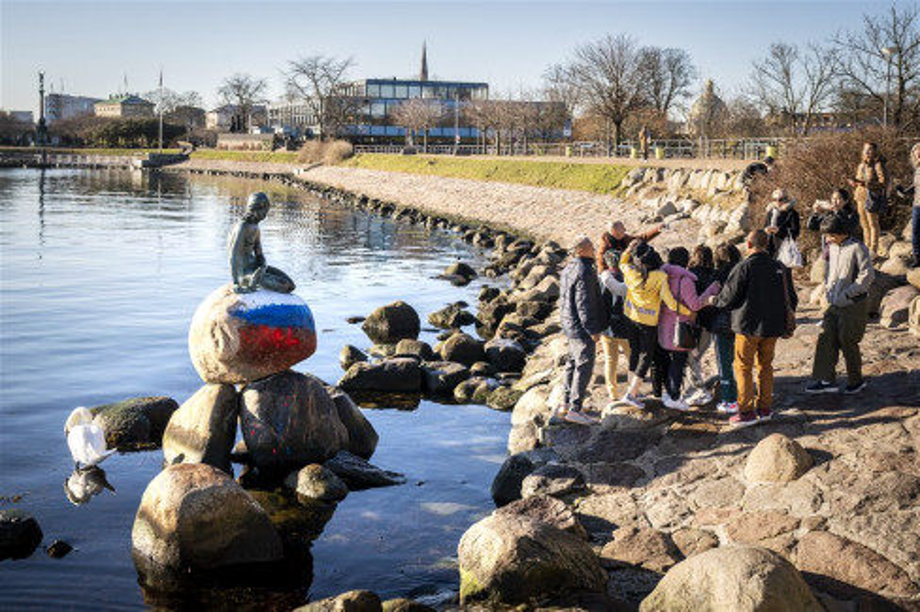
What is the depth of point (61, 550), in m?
9.19
